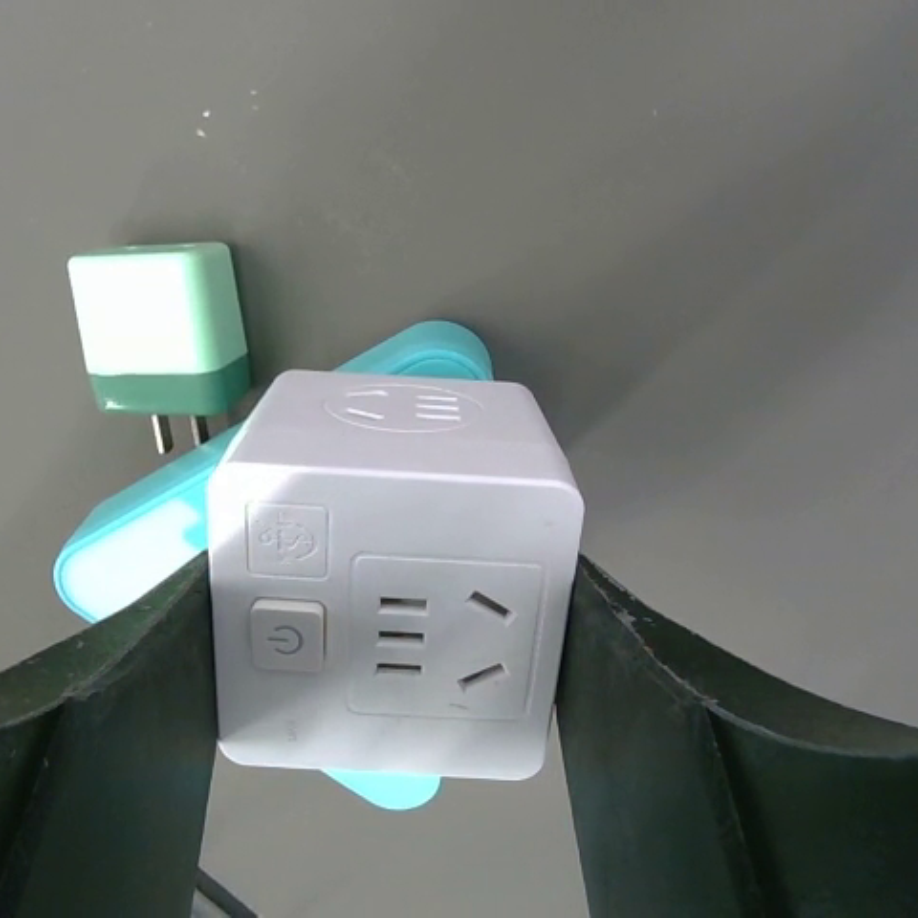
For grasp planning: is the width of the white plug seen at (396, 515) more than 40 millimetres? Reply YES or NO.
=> YES
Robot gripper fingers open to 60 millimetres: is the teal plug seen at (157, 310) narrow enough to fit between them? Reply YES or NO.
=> YES
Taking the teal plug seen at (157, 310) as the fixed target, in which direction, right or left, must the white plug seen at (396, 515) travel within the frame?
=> left
